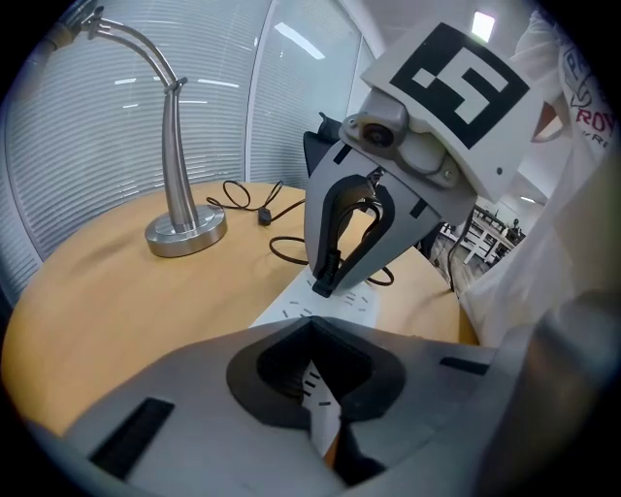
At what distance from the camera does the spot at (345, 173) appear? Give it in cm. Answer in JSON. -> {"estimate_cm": 9.8}
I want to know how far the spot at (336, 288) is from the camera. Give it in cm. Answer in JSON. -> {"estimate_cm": 12.4}
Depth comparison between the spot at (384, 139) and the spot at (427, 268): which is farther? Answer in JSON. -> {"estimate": "spot at (427, 268)"}
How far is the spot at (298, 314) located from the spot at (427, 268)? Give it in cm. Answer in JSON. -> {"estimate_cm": 28.1}
